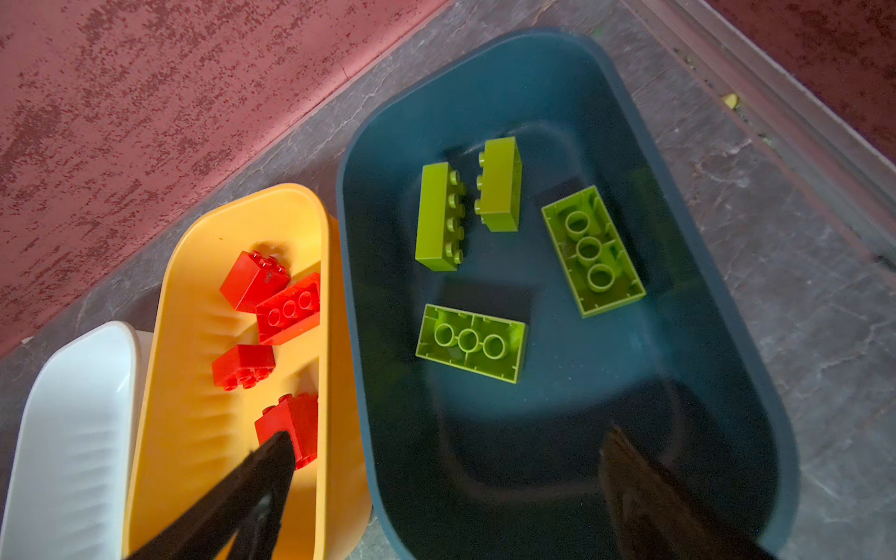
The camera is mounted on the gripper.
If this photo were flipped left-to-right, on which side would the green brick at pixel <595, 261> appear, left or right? left
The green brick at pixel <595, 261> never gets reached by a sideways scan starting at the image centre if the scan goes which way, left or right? left
